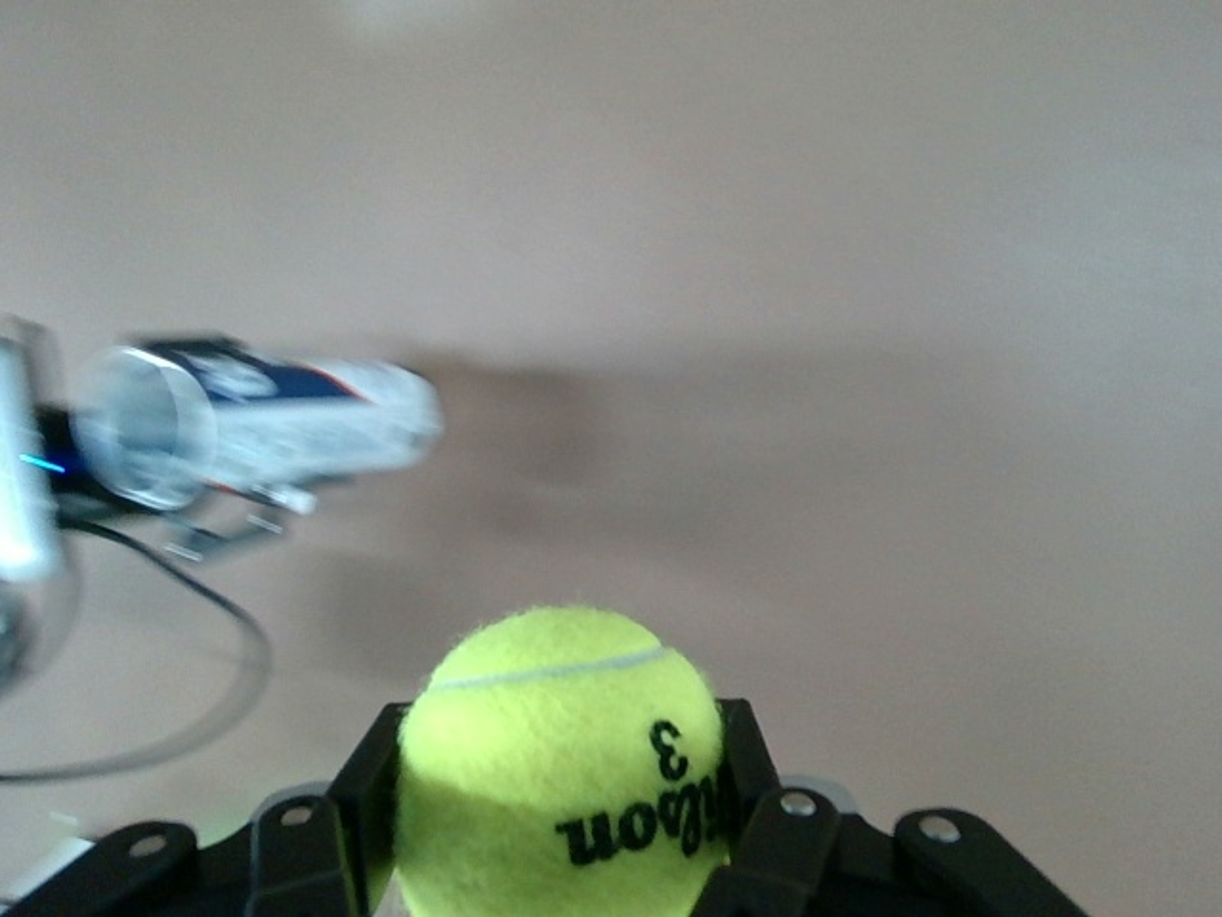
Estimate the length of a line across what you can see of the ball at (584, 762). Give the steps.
Physical size ≈ 5.4 cm
Opposite edges: (400, 762), (722, 762)
Size in the image = 722 - 400 = 322 px
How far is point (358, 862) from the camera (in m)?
0.117
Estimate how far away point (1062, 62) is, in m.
0.343
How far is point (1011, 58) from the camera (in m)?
0.352
